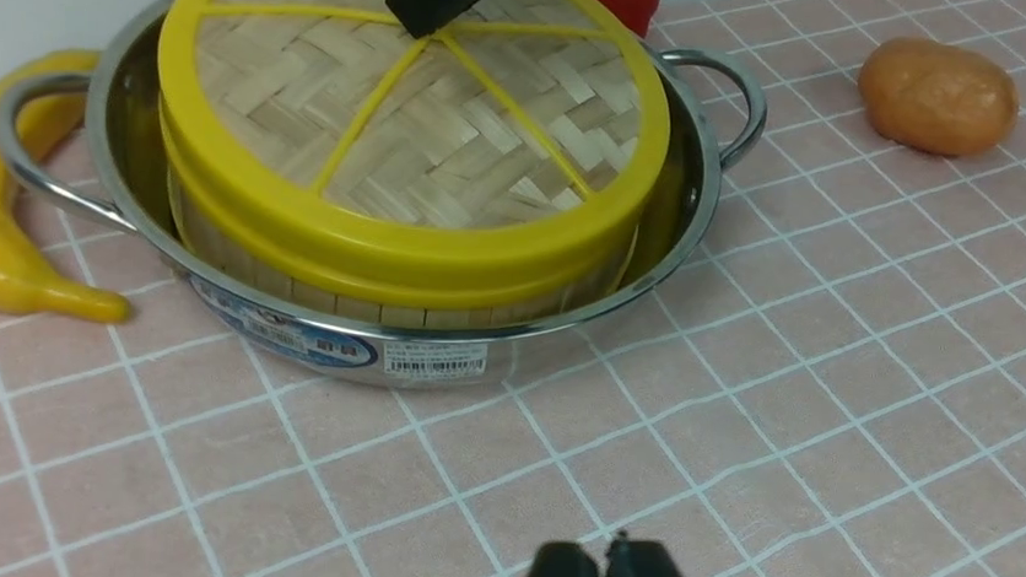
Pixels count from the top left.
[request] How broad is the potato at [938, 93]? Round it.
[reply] Just about 6 cm.
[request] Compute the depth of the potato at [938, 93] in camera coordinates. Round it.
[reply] 64 cm, roughly.
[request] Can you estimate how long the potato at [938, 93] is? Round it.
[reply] Around 9 cm, longest side.
